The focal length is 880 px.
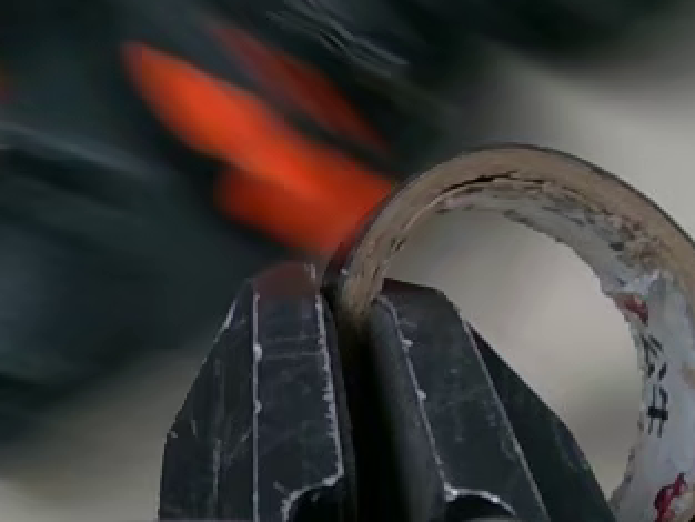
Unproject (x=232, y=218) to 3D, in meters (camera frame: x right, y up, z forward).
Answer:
(-0.022, 0.008, 0.168)

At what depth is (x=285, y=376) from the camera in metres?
0.072

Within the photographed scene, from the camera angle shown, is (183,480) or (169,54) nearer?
(183,480)

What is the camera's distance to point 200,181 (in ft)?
0.562

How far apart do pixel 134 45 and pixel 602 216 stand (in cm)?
12.1

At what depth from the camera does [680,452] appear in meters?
0.103

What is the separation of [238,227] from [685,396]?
0.089 metres

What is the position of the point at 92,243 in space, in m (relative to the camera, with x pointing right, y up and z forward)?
(-0.050, 0.004, 0.169)

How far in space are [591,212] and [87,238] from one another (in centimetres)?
10.3

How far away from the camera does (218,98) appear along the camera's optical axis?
0.587 feet

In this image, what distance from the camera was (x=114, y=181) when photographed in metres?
0.174

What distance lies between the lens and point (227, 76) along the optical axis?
7.16 inches

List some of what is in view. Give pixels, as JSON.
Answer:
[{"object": "tape roll", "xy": [618, 323]}]

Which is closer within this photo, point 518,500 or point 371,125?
point 518,500

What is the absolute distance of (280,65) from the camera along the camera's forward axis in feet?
0.603

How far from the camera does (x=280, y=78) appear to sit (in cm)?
18.2

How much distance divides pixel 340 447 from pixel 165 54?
0.458 feet
